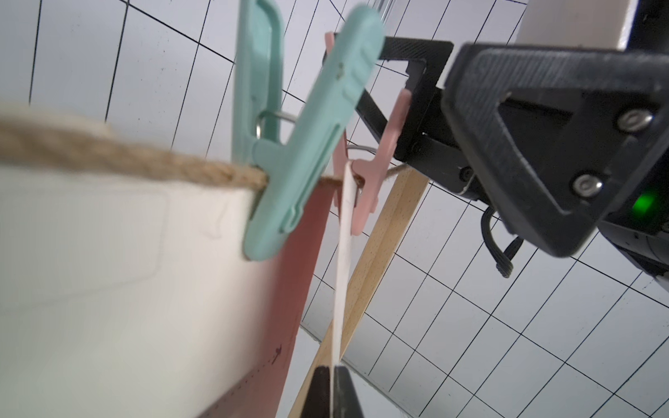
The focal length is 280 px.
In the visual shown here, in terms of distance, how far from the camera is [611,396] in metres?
0.49

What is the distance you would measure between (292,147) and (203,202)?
2.3 cm

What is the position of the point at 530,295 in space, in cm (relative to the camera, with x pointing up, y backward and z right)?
(-15.2, -53.1, 36.2)

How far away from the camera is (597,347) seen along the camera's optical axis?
0.50 meters

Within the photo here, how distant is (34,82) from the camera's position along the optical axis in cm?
22.6

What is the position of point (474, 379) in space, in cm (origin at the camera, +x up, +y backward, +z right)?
(-33.3, -58.2, 28.9)

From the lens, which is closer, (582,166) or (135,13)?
(582,166)

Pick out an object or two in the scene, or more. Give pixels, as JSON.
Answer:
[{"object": "cream postcard", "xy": [86, 293]}]

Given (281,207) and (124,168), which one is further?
(281,207)

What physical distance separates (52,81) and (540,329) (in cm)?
75.6

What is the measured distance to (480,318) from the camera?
0.57 m

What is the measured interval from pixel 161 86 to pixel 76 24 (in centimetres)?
8.4

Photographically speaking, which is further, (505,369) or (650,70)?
(505,369)

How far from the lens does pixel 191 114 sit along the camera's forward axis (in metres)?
0.36

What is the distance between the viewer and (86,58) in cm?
24.7

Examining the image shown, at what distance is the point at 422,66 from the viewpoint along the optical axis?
0.16 metres

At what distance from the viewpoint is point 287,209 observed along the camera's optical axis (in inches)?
2.46

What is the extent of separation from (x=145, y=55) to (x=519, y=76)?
1.126 ft
